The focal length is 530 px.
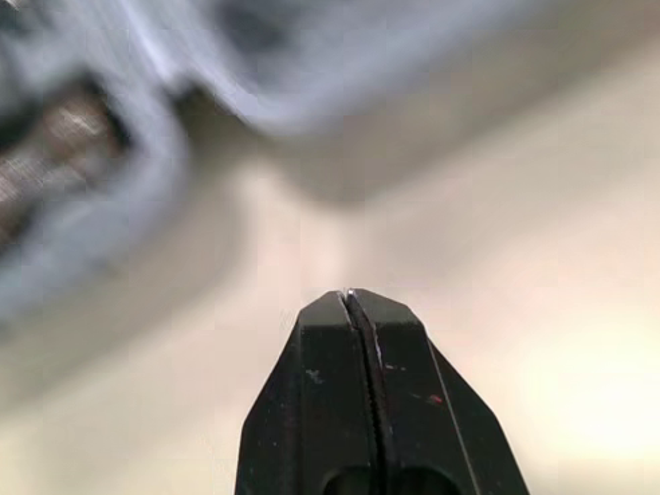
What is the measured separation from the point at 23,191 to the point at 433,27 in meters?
0.078

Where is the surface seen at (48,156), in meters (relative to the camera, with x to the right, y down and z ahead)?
(-0.052, -0.017, 0.095)

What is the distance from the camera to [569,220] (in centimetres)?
9.9

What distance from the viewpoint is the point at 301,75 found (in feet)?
0.305

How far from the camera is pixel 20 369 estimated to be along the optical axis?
0.104 m

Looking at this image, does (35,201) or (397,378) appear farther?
(35,201)

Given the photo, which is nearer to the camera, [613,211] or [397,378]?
[397,378]

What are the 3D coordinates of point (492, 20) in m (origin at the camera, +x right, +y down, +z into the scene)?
(0.027, -0.038, 0.090)

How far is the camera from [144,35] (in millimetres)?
94

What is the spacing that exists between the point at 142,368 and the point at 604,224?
9.2 cm

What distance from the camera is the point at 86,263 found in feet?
0.308

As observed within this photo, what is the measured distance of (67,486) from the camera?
10.1 centimetres

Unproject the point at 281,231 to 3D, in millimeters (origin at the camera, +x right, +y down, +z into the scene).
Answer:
(-10, -3, 103)

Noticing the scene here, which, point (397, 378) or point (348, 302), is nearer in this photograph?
point (397, 378)

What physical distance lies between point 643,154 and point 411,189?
0.137 feet

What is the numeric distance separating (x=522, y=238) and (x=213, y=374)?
0.210ft

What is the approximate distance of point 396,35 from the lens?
0.090m

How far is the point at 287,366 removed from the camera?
0.228 feet

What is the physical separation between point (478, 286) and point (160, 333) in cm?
6.2

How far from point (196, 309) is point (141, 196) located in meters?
0.025

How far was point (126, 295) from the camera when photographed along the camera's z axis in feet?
0.338
